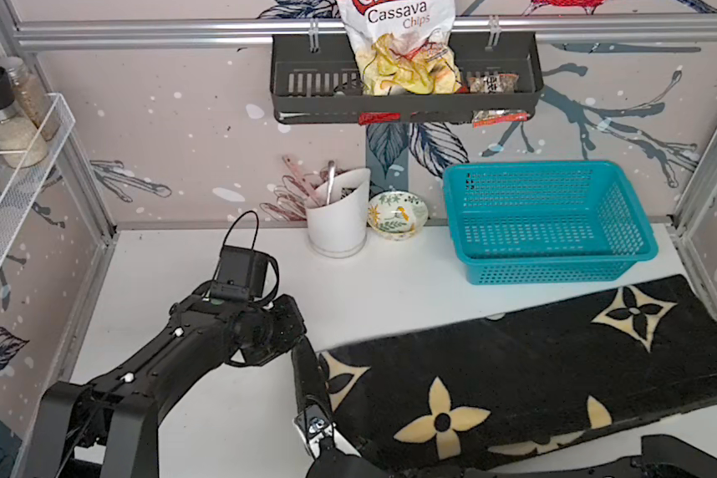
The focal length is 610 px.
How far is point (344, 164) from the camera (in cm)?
117.6
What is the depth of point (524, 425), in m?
0.934
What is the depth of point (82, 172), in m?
1.178
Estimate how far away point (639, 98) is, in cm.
110.2
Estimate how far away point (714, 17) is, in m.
0.968
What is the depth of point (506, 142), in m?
1.174
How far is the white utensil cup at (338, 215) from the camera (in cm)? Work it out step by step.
Actual size ≈ 16.1 cm
Endpoints: (335, 257), (340, 173)
Size in pixels = √((340 − 335)² + (257 − 173)²) = 84 px
Depth = focal length × actual size / size in pixels = 610 × 16.1 / 84 = 116.9 cm
